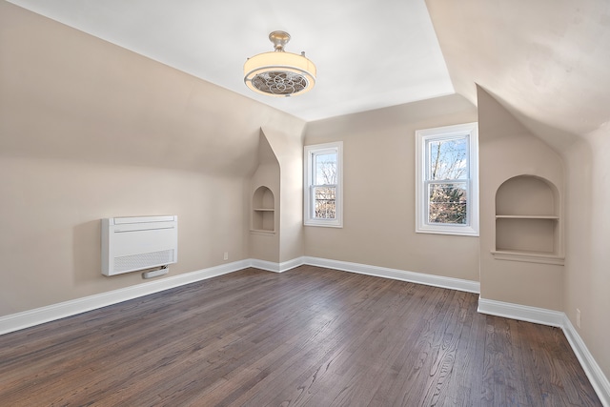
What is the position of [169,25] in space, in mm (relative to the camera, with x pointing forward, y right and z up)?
(2359, -1137, 1492)

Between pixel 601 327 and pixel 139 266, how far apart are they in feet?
14.7

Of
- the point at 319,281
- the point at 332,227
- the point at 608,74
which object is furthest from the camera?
the point at 332,227

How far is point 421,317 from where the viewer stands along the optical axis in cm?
311

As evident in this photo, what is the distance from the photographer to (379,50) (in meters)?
2.75

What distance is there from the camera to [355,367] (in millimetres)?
2209

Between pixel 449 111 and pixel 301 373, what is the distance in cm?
385

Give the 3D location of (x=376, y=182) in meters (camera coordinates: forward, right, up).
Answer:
(4.73, 1.21, 0.35)

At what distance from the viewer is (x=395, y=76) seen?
3334 millimetres

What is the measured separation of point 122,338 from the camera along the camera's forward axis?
263 centimetres

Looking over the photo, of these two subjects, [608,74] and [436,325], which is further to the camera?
[436,325]

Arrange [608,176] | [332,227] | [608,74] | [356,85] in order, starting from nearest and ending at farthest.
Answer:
[608,74], [608,176], [356,85], [332,227]

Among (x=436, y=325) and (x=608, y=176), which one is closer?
(x=608, y=176)

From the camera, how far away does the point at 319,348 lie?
8.18 ft

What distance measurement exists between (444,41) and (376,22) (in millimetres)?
627

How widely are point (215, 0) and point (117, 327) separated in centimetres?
312

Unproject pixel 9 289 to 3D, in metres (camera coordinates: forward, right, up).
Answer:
(2.76, -2.90, -0.84)

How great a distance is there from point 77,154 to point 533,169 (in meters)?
4.99

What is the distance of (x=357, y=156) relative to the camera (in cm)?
492

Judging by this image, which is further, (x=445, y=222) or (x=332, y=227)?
(x=332, y=227)

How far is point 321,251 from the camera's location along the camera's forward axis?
17.7 ft

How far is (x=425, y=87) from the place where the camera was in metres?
3.65

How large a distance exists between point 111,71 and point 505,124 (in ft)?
13.5
